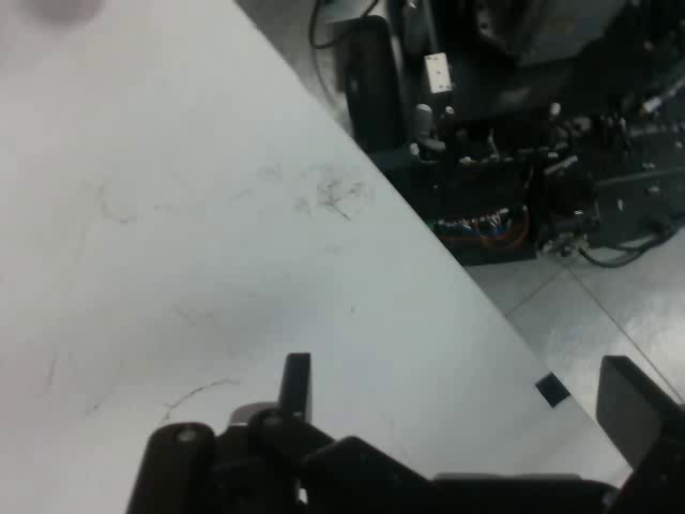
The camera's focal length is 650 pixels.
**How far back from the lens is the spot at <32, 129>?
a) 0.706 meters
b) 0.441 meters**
b)

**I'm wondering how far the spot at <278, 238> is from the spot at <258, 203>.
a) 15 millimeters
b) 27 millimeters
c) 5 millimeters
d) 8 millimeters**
b)

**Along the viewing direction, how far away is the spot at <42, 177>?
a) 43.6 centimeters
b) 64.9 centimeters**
a)

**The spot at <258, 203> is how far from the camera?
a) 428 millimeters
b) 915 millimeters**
a)

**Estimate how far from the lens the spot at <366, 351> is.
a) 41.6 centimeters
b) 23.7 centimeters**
a)

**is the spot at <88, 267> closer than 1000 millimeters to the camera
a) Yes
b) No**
a)

